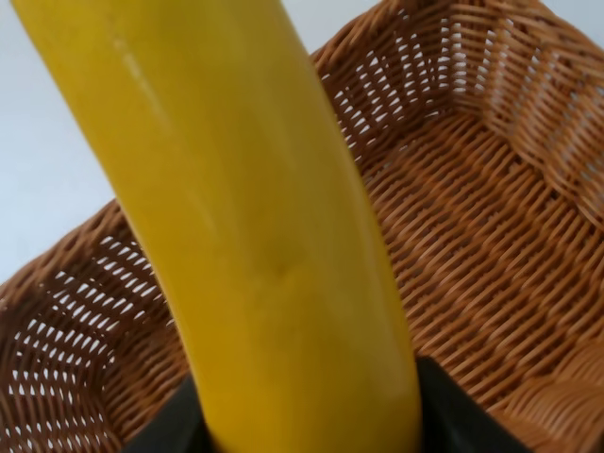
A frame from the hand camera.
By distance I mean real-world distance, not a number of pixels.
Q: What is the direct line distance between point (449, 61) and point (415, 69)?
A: 0.015 metres
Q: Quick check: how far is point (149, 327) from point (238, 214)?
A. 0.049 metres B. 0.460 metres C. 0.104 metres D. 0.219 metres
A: D.
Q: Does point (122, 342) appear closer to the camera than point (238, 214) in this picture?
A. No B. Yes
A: A.
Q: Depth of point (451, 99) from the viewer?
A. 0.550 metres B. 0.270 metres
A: B.
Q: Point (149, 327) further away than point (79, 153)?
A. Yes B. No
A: B.
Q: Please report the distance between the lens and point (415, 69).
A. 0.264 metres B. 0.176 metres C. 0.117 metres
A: A.
